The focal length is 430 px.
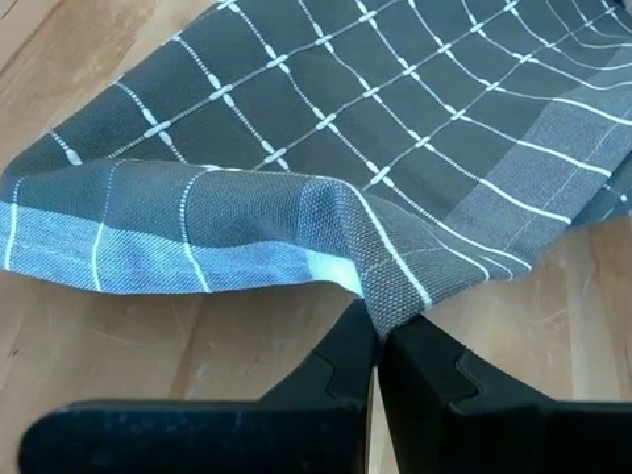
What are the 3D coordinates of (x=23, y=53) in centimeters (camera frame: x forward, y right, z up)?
(22.9, -15.2, 9.5)

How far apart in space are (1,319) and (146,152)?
3.34 inches

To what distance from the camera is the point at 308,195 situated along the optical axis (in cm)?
13.0

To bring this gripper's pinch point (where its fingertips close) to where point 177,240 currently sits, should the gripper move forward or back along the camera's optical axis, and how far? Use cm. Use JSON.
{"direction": "forward", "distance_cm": 3.9}

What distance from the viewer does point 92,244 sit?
0.502 ft

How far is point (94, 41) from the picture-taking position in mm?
240

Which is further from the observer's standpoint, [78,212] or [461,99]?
[461,99]

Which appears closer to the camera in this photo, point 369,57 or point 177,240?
point 177,240

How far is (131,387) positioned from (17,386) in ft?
0.125

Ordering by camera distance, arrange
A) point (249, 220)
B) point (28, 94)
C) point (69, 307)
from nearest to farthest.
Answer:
point (249, 220) < point (69, 307) < point (28, 94)

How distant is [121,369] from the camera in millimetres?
166

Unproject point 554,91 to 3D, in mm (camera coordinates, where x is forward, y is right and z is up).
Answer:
(254, 147, 90)

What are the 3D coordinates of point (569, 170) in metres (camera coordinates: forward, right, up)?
(0.217, 0.133, 0.035)

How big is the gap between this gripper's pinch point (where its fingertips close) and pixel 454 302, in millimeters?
106

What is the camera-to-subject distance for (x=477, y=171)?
0.219 meters

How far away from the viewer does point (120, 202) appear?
0.497 feet

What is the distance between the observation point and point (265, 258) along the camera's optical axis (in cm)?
14.5

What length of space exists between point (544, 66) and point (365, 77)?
0.126 meters

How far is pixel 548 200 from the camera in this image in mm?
208

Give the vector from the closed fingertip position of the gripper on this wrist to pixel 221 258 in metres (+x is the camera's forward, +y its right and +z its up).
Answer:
(0.039, -0.048, 0.013)

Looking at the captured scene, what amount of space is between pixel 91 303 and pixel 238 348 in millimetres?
62

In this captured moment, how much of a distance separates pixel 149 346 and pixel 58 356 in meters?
0.032

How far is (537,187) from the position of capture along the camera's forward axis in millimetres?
212

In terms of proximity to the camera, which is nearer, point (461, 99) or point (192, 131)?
point (192, 131)

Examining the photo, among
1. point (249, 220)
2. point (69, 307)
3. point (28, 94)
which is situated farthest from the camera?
point (28, 94)

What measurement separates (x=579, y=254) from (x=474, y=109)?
0.101 metres

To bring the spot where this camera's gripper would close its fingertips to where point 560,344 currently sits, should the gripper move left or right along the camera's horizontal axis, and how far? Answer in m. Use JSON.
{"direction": "right", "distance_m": 0.103}
